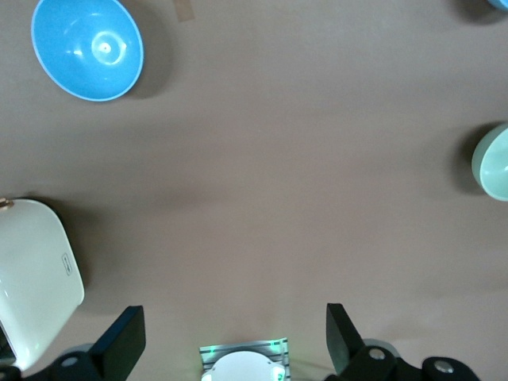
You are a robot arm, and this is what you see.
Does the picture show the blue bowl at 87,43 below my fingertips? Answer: No
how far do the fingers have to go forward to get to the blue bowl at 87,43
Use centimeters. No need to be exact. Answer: About 28cm
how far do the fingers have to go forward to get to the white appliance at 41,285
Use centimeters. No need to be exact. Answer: About 29cm
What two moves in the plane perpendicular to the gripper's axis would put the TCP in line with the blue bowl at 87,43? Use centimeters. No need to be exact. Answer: 22cm to the left, then 25cm up
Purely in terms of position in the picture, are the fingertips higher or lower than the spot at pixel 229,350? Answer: Higher
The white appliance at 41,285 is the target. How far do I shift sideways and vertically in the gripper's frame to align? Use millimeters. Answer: 317mm to the left, then 103mm down
